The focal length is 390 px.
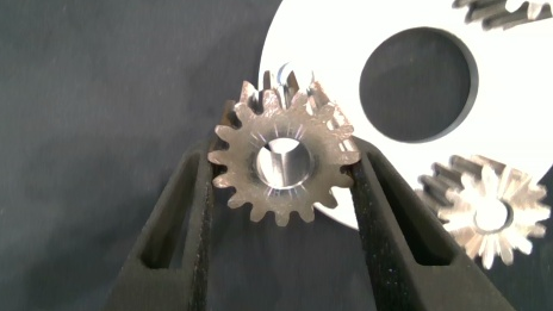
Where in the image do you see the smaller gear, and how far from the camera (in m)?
(283, 170), 0.114 m

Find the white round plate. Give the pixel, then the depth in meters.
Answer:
[334, 24], 0.166 meters

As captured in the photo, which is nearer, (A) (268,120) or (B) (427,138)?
(A) (268,120)

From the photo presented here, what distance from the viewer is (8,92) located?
0.586ft

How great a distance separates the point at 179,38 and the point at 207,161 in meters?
0.089

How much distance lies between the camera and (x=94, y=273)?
0.653 feet

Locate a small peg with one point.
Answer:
(283, 73)

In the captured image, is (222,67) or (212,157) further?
(222,67)

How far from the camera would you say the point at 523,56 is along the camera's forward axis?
0.169 meters

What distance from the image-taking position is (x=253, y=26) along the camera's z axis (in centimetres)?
17.2

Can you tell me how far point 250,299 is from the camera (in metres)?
0.201

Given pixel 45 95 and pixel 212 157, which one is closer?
pixel 212 157

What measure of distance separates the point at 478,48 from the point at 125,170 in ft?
0.551

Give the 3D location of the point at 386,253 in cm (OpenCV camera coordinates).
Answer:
(2.4, 2.2, 8.8)

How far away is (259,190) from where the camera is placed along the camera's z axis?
0.110m

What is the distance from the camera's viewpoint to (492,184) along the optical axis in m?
0.152

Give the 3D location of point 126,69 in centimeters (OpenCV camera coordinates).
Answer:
(-7.0, -4.0, 17.7)

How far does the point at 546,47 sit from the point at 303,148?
0.406ft

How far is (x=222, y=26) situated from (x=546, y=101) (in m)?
0.142

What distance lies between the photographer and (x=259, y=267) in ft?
0.648
